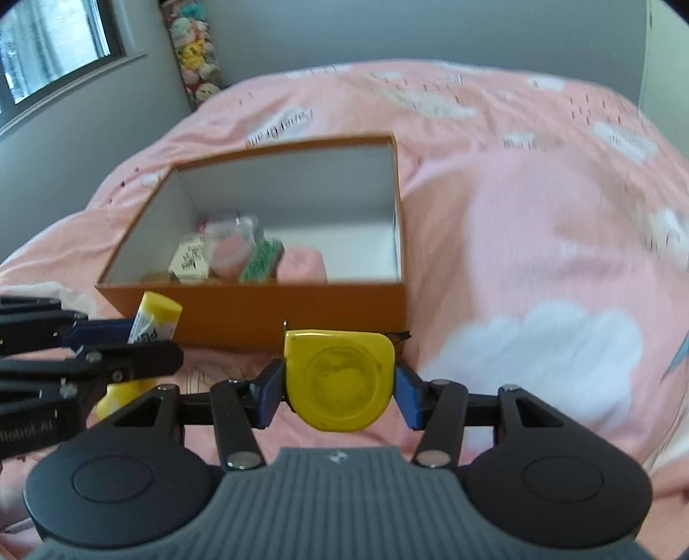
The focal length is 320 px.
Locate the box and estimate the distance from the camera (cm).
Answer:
(259,310), 25.8 cm

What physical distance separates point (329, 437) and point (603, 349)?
219 mm

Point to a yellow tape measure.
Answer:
[340, 379]

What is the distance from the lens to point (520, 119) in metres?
0.606

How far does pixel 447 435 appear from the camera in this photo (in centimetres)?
6.5

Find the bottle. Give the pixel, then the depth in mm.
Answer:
(153, 323), 137 mm

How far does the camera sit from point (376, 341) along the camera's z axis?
0.132 m

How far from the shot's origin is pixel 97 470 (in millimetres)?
42

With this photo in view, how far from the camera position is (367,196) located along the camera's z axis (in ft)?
1.353

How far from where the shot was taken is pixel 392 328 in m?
0.264

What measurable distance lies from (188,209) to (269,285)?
0.286 meters

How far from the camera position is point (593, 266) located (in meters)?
0.168

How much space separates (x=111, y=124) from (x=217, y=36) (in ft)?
3.202

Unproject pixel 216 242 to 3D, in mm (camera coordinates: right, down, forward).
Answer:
(-148, -60, 373)

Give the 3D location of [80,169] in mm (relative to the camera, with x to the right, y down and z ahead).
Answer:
(-1278, -602, 1131)

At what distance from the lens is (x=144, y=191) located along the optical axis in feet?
1.631

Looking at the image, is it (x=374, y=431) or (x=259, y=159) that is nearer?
(x=374, y=431)

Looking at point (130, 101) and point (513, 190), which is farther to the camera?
point (130, 101)

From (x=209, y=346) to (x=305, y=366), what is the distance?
0.236 meters
